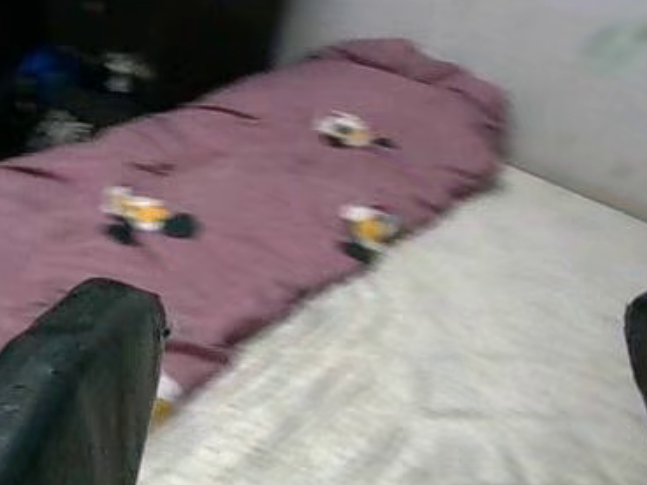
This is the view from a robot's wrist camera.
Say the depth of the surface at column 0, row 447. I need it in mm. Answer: 61 millimeters.
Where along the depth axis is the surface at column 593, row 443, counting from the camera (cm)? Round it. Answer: 71 centimeters.
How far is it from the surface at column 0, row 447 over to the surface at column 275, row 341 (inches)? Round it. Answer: 28 inches.
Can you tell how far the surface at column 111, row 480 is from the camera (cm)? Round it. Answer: 8 centimeters.
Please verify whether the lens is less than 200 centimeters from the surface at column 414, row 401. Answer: Yes.
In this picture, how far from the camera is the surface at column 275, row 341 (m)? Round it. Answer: 0.76 meters.
